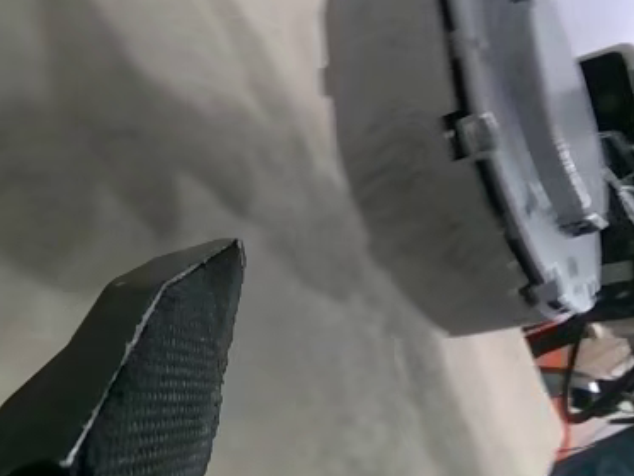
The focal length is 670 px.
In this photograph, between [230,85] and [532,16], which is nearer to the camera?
[532,16]

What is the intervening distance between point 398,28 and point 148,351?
81 mm

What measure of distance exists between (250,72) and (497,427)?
29.5 centimetres

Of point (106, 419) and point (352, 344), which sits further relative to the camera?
point (352, 344)

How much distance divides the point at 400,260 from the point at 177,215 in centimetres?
9.2

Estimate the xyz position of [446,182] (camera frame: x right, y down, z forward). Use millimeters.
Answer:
(24, -10, 121)

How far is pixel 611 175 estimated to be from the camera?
18.1cm

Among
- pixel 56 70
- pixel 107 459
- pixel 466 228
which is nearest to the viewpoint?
pixel 107 459

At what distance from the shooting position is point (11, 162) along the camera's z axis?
0.157m

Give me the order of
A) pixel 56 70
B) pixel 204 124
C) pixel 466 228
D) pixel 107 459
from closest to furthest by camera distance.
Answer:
pixel 107 459
pixel 466 228
pixel 56 70
pixel 204 124

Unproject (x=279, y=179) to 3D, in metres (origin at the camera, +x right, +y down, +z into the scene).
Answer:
(-0.015, -0.025, 0.289)

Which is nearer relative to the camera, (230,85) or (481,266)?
(481,266)

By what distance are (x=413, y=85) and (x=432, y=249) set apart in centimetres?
3.2

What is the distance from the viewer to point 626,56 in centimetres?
25.3

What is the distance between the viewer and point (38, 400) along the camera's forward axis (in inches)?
2.58

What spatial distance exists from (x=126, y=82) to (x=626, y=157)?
0.157 metres

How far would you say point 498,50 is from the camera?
0.128 meters

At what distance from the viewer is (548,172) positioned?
130 millimetres

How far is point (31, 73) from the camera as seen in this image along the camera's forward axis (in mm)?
175

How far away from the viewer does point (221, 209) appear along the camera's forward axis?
0.760 feet

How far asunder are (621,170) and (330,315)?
0.135 m

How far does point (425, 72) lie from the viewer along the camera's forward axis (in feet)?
0.394

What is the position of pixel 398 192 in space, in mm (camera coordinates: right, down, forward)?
(16, -9, 127)
